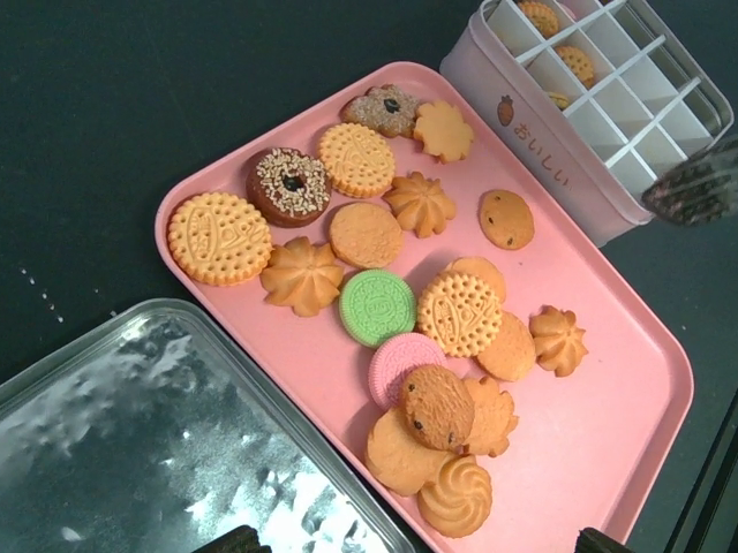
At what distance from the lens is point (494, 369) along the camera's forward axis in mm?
283

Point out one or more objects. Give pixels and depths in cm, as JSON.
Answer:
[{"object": "gridded tin", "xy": [571, 173], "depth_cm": 31.9}, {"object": "loose cookies", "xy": [432, 310], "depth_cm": 27.1}, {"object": "silver lid", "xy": [98, 438], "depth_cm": 21.9}]

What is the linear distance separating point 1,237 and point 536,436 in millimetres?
286

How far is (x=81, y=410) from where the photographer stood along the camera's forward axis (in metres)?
0.220

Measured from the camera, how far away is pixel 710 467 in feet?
1.053

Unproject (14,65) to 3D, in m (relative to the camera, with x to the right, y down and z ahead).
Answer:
(-0.173, -0.104, 0.264)

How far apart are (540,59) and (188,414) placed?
306 mm

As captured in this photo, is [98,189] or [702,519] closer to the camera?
[98,189]

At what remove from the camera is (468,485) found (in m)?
0.247

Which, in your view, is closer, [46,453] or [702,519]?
[46,453]

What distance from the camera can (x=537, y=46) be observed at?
326 millimetres

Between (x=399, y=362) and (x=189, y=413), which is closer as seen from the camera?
(x=189, y=413)

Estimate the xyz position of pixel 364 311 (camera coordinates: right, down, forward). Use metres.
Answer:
(-0.001, 0.019, 0.267)

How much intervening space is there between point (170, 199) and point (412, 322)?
0.136 metres

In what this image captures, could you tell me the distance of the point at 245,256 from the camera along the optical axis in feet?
0.831

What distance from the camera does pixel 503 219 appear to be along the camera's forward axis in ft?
1.060

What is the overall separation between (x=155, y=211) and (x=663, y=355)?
335 mm

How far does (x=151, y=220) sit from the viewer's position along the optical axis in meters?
0.259
